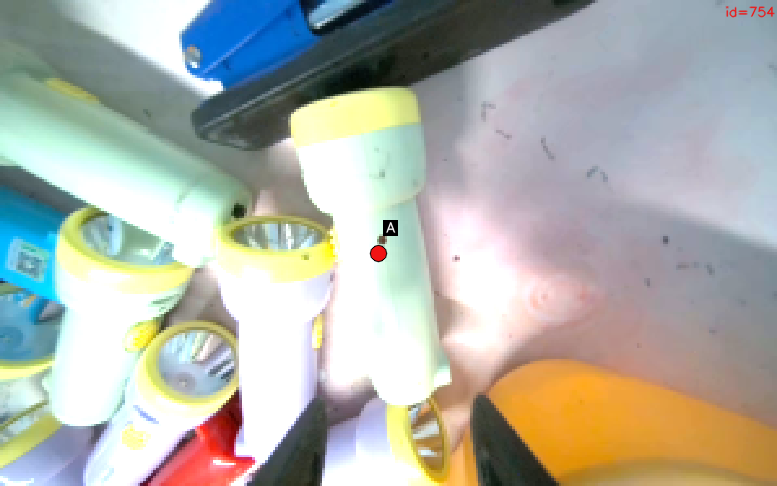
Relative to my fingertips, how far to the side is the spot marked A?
0.2 inches left, roughly.

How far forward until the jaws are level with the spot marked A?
Estimated 1.0 inches.

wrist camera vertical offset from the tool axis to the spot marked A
Jog 1.7 inches up.

